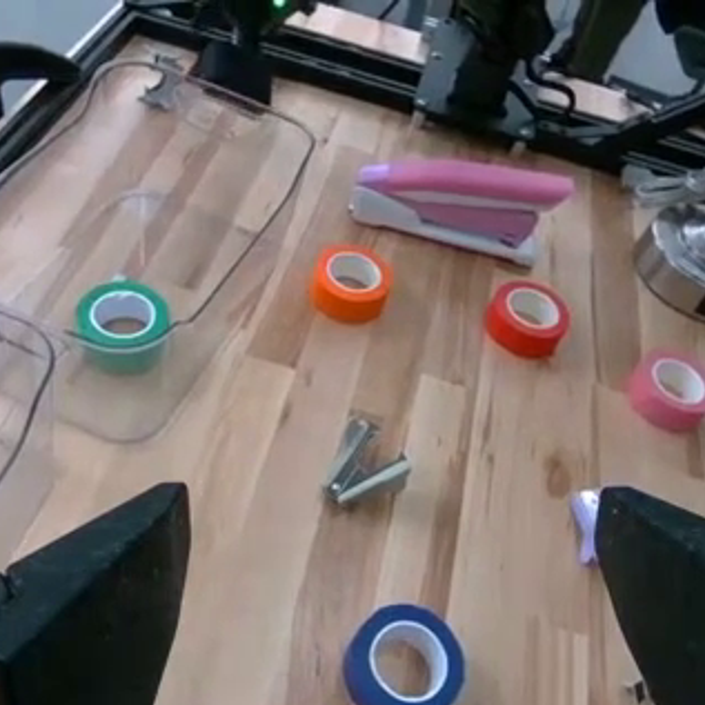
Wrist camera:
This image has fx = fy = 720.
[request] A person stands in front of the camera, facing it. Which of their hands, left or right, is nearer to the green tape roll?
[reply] right
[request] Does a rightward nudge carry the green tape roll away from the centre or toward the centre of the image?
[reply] toward the centre
